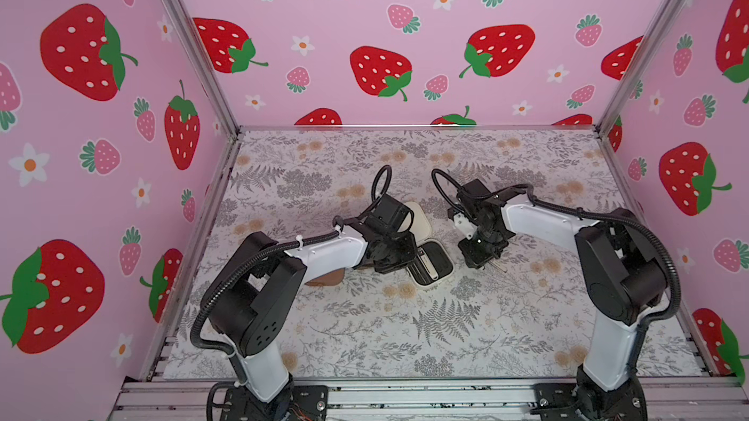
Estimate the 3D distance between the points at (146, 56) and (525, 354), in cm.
99.7
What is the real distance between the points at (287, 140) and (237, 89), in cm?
20.4
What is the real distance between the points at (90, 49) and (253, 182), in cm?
49.6
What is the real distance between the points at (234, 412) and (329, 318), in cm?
24.2
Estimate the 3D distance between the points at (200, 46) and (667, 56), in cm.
119.9
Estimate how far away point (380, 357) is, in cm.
81.4
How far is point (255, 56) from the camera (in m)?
1.070
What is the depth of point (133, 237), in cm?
80.6
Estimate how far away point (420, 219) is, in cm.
100.3
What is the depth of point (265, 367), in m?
0.581
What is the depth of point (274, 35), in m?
1.022
